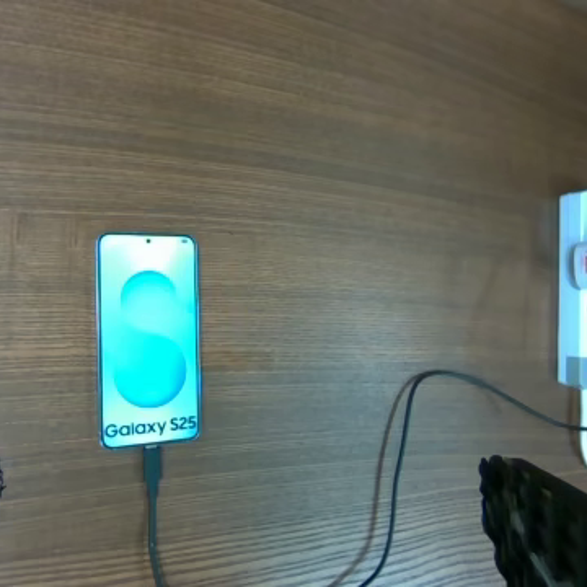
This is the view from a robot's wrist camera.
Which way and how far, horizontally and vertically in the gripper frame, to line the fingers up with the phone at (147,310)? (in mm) It's 70 mm left and 99 mm down in the gripper's frame.
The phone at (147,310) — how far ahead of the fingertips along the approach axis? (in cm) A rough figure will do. Approximately 25 cm.
